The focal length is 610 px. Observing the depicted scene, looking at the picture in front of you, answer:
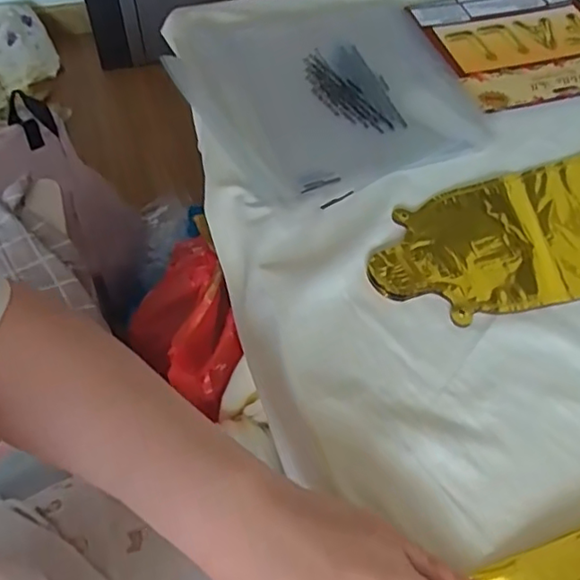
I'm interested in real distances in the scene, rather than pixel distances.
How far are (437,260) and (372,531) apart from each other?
0.201 metres

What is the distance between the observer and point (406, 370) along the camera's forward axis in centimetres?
40.2

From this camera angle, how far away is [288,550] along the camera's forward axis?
0.307 meters

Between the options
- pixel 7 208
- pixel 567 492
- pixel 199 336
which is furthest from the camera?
pixel 7 208

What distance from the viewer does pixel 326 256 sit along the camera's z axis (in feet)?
1.450

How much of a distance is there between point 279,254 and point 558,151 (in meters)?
0.275

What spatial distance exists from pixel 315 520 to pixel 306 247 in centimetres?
19.4

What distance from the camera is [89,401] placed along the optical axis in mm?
352

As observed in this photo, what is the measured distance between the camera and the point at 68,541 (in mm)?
524

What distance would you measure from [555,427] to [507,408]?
31 millimetres

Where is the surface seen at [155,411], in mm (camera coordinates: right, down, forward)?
(-76, 67, 355)

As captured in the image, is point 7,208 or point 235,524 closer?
point 235,524

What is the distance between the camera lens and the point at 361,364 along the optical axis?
403 millimetres

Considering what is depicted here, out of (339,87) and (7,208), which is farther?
(7,208)

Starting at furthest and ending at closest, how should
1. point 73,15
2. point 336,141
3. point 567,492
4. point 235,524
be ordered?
point 73,15 → point 336,141 → point 567,492 → point 235,524

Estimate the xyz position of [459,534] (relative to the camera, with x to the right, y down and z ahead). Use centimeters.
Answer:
(9.5, 13.6, 35.1)

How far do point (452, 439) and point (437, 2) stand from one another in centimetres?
46.2

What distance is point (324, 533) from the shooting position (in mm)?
312

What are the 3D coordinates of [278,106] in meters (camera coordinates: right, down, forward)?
(-0.010, -0.161, 0.522)

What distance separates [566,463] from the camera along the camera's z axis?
37.3 centimetres

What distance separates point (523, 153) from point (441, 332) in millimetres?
203

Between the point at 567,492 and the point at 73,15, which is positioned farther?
the point at 73,15

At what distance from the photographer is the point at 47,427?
13.57 inches
